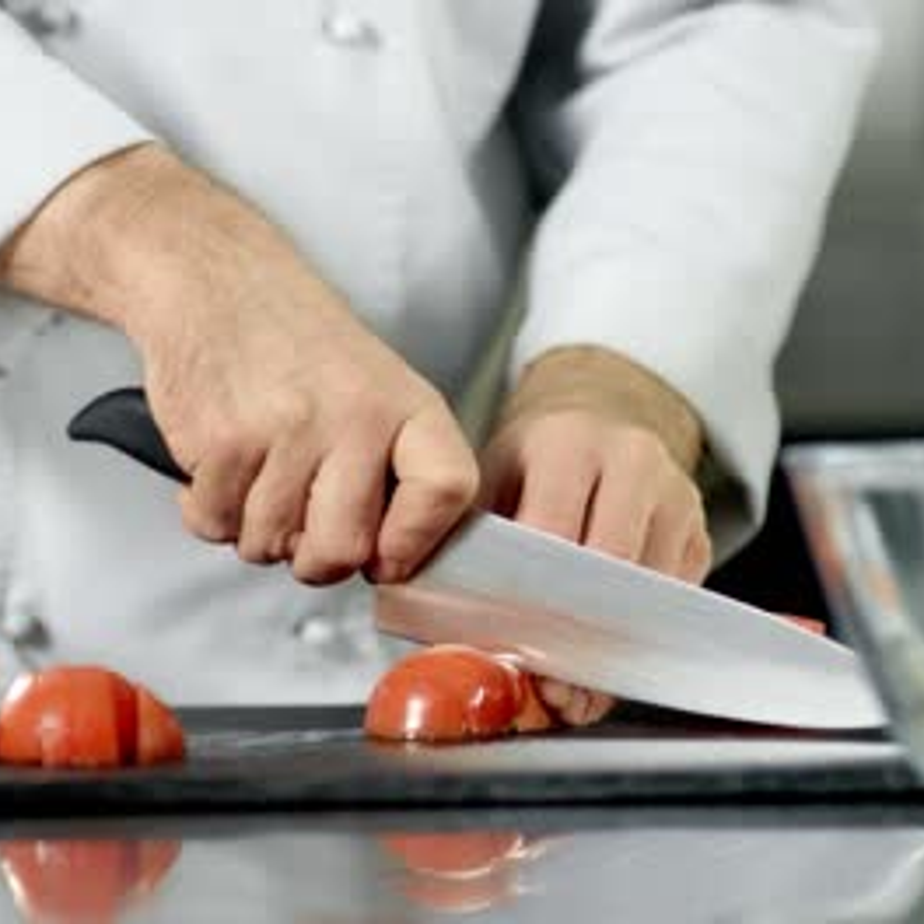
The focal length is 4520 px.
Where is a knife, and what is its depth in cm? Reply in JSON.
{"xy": [579, 614], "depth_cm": 164.8}
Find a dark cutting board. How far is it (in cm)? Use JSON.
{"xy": [393, 771], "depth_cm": 153.0}
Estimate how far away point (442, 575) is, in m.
1.650
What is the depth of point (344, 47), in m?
1.909
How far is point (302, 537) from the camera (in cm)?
163.3
